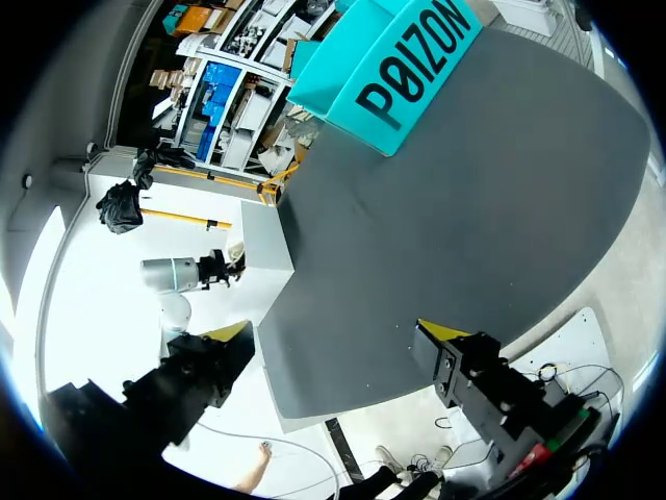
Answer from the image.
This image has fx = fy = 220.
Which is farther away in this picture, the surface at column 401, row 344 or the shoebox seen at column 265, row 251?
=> the shoebox seen at column 265, row 251
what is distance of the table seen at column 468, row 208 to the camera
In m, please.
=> around 0.254 m
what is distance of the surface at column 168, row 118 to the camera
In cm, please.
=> around 171.1 cm
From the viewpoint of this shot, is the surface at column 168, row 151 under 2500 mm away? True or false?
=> true
